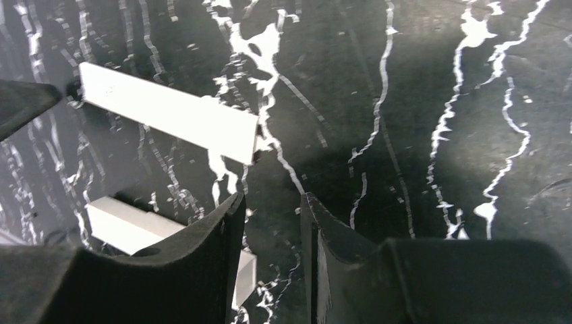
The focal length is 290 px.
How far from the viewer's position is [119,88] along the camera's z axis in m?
0.20

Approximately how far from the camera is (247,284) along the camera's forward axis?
0.627 feet

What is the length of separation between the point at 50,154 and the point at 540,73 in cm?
36.9

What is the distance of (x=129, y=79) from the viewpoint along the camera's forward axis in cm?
19.5

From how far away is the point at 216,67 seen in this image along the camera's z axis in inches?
6.29

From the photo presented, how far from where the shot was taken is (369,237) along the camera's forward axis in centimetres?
14.8

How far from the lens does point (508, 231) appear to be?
0.12 m

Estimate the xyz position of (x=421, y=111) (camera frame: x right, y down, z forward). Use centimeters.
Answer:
(5.5, -2.2, 11.9)

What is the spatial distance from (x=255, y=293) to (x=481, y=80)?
0.590 feet

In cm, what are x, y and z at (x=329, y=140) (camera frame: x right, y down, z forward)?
(2.1, -1.2, 14.2)

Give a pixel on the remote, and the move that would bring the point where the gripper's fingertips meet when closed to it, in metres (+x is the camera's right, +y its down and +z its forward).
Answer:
(128, 228), offset (-0.109, 0.029, 0.066)

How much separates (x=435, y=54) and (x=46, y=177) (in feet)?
1.22

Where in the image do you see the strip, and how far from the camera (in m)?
(168, 115), 0.188 m

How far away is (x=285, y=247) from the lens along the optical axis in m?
0.18

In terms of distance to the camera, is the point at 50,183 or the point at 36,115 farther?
the point at 50,183

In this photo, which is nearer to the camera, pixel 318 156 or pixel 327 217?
pixel 327 217

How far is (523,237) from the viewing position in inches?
4.54

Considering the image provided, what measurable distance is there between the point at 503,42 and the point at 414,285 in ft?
0.35
